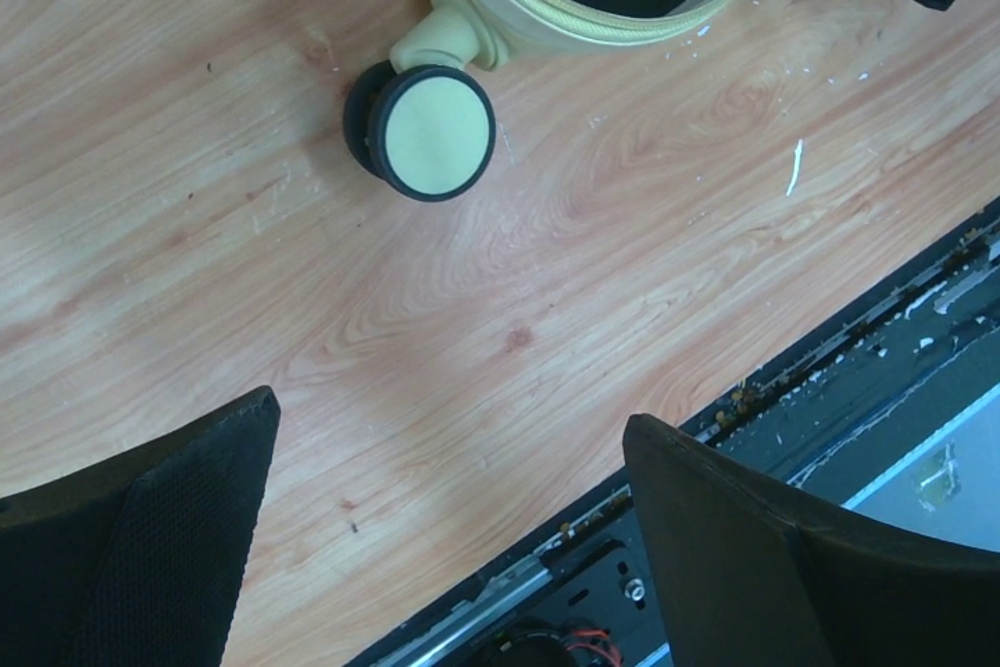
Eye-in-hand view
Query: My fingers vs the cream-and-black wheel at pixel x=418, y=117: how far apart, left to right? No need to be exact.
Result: 15 millimetres to the left
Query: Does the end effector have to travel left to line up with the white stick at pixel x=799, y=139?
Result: no
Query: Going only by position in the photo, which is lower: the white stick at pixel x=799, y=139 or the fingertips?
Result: the fingertips
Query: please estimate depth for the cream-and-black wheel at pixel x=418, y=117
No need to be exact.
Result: 235 millimetres
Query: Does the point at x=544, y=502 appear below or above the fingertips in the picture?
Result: below
